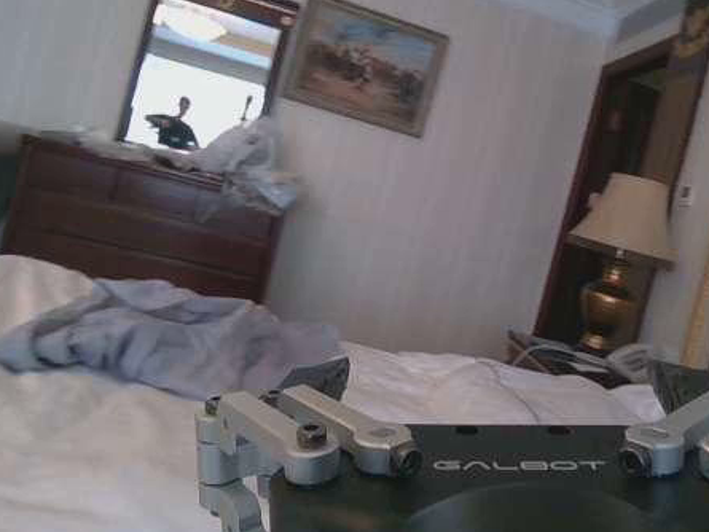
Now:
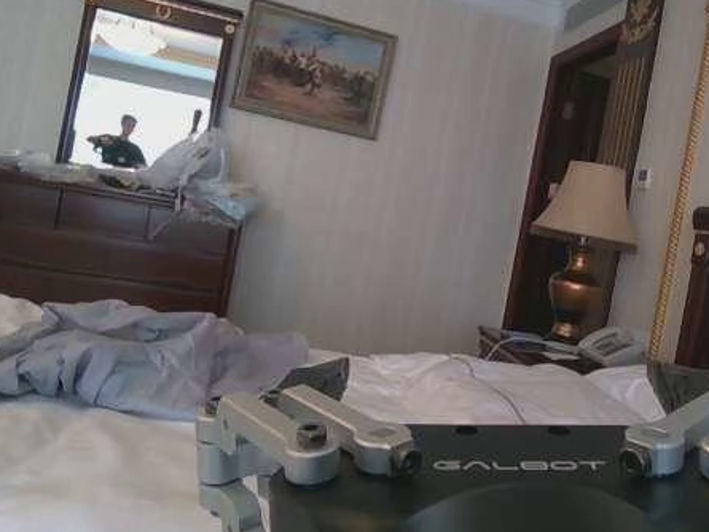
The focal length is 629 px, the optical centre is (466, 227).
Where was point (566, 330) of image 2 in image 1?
[595, 342]
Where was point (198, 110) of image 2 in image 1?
[250, 96]
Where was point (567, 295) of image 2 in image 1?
[600, 307]
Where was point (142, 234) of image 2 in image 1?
[191, 216]
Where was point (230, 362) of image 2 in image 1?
[264, 349]
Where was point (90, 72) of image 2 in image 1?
[151, 54]
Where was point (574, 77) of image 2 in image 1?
[623, 87]
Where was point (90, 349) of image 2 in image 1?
[134, 327]
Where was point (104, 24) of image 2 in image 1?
[168, 9]
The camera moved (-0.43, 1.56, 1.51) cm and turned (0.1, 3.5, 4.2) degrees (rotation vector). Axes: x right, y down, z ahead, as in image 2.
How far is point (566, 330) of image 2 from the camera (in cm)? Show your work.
Match in image 1: (595, 342)
Lens distortion: small
Corrected for the turn = (595, 342) rotated by (-0.1, -3.5, -4.2) degrees = (563, 334)
Parallax in y = 334 − 330 = 4 px, too small to triangulate
Depth ≈ 241.5 cm
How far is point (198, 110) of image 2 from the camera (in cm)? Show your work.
Match in image 1: (250, 96)
Lens distortion: small
Corrected for the turn = (250, 96) rotated by (-0.1, -3.5, -4.2) degrees = (197, 112)
Parallax in y = 112 − 110 = 2 px, too small to triangulate
Depth ≈ 312.3 cm
